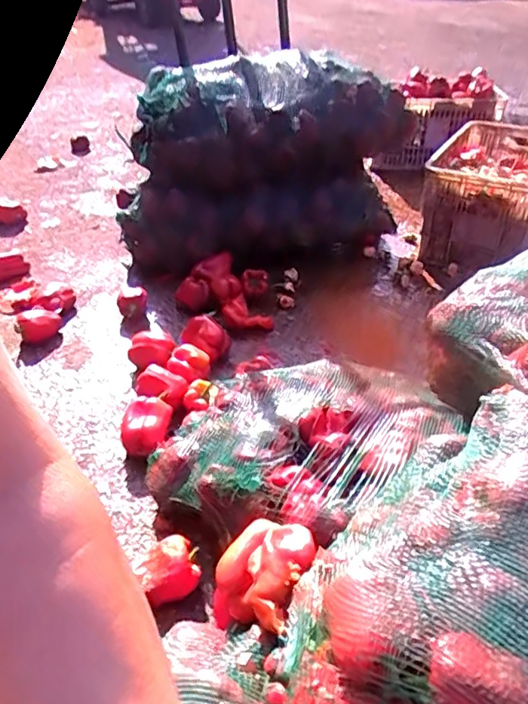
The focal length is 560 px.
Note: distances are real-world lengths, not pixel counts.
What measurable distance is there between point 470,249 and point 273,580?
115.3 centimetres

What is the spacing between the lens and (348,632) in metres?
0.538

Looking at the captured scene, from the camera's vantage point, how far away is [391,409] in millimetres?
917

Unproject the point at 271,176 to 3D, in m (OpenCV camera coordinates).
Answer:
(0.019, -0.470, 1.506)

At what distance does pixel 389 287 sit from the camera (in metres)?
1.569

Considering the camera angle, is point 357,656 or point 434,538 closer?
point 357,656

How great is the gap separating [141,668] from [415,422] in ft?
2.191

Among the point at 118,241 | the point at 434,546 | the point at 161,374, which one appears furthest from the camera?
the point at 118,241

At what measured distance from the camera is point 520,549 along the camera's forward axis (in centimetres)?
56.9

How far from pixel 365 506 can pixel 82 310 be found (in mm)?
1045

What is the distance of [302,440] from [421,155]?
1.768 metres

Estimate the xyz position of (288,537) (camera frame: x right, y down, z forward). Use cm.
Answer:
(3.1, 23.8, 71.9)

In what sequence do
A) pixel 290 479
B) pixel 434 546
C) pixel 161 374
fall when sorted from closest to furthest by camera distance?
pixel 434 546
pixel 290 479
pixel 161 374

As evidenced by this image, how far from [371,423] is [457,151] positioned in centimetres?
106.4

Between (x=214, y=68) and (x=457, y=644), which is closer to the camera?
(x=457, y=644)

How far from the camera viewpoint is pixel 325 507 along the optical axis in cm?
78.4

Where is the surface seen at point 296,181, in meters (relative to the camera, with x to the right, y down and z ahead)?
(0.087, -0.453, 1.491)

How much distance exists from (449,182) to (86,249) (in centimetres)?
109.2

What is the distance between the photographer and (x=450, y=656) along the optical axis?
0.528m

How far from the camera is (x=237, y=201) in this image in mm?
1526

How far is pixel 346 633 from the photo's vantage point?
1.769 feet

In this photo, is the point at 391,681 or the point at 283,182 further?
the point at 283,182

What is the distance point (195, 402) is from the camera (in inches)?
44.29
